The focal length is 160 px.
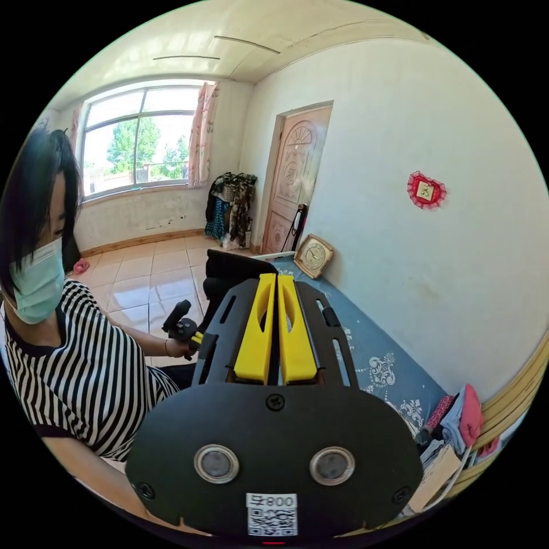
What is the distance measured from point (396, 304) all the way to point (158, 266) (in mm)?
3161

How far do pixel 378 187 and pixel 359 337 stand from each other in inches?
47.76

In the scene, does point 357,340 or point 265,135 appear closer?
point 357,340

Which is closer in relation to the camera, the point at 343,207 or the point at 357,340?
the point at 357,340

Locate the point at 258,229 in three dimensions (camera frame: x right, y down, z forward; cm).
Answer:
(-33.8, -88.6, 278.9)

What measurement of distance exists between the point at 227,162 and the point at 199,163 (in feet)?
1.94

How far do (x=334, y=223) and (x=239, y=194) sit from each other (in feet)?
5.61

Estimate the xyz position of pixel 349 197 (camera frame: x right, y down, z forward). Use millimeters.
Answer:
(664, -742, 1268)

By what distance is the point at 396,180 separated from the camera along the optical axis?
0.88 meters

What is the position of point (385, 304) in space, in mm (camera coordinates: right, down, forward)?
(932, 218, 1179)

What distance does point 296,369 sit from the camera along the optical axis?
2.38 inches

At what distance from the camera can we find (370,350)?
1035 mm

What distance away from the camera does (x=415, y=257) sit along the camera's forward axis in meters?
0.92

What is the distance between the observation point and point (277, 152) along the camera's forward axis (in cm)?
204.6

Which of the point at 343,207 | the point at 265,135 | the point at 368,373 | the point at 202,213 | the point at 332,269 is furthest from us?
the point at 202,213

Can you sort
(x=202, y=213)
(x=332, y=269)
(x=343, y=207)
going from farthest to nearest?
1. (x=202, y=213)
2. (x=332, y=269)
3. (x=343, y=207)

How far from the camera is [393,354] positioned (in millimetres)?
1012

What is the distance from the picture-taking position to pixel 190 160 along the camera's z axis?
2272 millimetres

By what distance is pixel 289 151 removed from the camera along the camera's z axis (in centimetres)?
183.9

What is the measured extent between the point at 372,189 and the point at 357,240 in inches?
18.56

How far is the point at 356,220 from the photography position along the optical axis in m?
1.28

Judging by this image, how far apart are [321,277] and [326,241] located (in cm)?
38.9

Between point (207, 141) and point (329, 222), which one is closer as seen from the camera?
point (329, 222)
